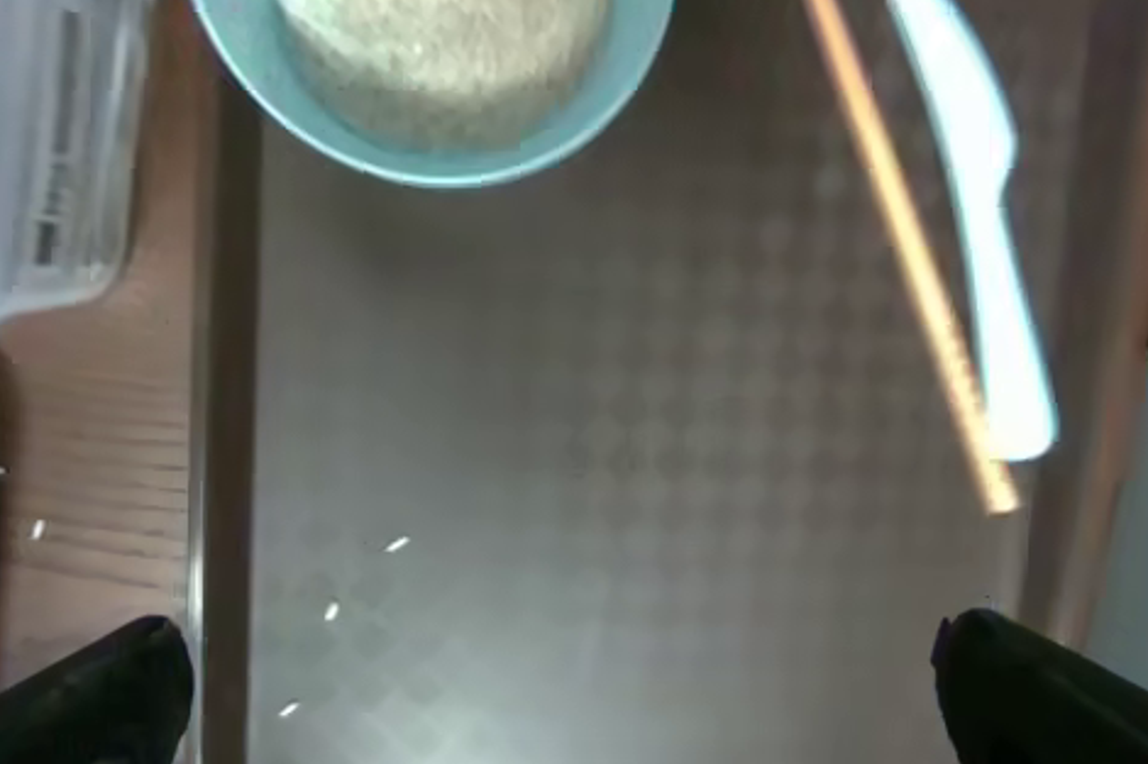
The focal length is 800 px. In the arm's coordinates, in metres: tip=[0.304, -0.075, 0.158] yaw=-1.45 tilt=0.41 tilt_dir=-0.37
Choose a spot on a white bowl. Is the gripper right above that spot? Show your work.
White bowl: at (428, 32)
Spot straight below the gripper: (458, 436)
Offset right in the picture: about -0.010 m
Offset up in the picture: about 0.118 m
Picture right, in the arm's axes = (cos(yaw), sin(yaw)) = (cos(-1.45), sin(-1.45)) = (0.121, -0.993)
Picture up, in the arm's axes = (-sin(yaw), cos(yaw)) = (0.993, 0.121)
Move = offset right * picture right + offset up * picture up = -0.010 * (0.121, -0.993) + 0.118 * (0.993, 0.121) = (0.116, 0.024) m
Goal = tip + move = (0.304, -0.075) + (0.116, 0.024) = (0.420, -0.051) m
Distance to move = sqrt(0.116^2 + 0.024^2) = 0.118 m
Lined up (within 0.02 m)? 0.118 >= 0.02, so no
